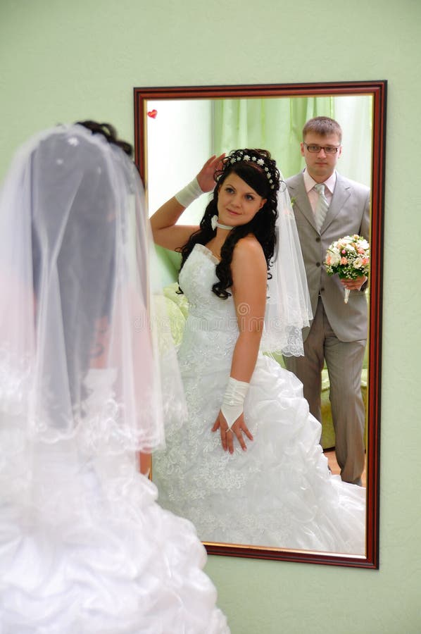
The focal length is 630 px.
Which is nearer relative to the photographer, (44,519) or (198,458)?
(44,519)

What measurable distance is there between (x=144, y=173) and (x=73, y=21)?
54cm

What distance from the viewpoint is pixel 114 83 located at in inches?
79.6

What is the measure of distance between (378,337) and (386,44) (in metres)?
0.87

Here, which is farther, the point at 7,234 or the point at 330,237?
the point at 330,237

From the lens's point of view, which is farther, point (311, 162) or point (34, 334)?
point (311, 162)

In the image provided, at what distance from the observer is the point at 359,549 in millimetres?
2029

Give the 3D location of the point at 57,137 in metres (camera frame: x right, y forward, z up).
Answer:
(-0.33, 1.34, 0.38)

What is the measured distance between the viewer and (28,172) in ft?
4.29

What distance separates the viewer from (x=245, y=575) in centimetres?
210

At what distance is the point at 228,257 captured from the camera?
195 cm

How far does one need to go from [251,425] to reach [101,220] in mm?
961

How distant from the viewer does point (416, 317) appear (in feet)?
6.38

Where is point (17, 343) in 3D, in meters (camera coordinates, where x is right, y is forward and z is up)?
(-0.40, 1.29, -0.05)

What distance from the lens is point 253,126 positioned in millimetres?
1900

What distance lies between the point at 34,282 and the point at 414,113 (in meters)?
1.23

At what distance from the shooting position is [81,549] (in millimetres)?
1301

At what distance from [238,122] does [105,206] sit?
0.75 metres

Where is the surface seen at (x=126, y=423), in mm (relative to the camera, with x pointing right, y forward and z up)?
(-177, 1332, -223)

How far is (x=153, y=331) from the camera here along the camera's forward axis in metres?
1.55

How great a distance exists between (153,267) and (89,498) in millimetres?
566
